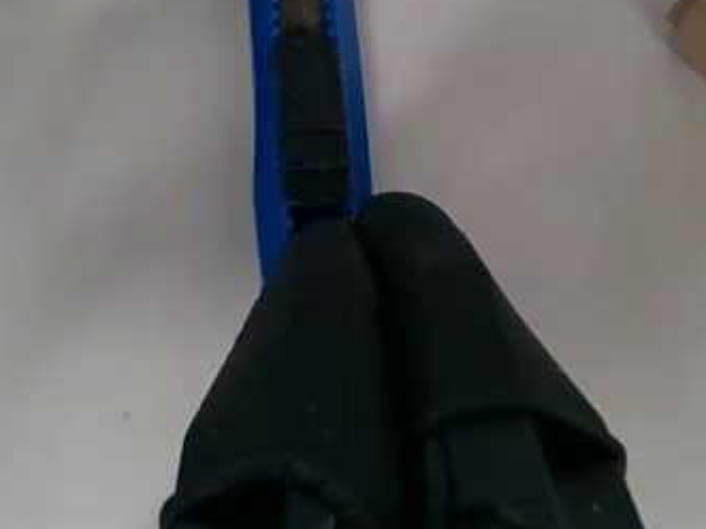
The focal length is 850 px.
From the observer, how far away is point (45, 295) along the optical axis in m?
0.108

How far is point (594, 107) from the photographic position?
0.407ft

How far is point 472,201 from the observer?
4.66 inches

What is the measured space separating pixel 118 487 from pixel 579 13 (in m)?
0.094

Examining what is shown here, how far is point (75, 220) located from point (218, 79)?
0.092 feet

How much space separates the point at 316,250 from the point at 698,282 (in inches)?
2.58

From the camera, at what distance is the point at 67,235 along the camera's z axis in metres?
0.110

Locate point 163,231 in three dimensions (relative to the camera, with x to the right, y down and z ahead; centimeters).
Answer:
(-2.5, -0.5, 11.1)

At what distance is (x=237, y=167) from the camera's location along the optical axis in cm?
11.4

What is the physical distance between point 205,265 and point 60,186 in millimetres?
23

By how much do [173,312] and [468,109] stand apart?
5.1cm

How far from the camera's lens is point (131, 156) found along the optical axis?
0.114 m

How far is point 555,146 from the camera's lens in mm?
122

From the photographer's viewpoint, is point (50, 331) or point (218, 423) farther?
point (50, 331)

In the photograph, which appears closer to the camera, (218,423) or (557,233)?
(218,423)

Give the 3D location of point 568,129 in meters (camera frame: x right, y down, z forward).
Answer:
(0.031, -0.020, 0.123)

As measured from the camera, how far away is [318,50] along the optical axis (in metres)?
0.109

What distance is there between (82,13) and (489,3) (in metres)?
0.062

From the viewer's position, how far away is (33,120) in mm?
115

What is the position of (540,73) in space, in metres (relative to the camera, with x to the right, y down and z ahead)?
(0.028, -0.029, 0.125)

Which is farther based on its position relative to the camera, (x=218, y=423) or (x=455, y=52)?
(x=455, y=52)
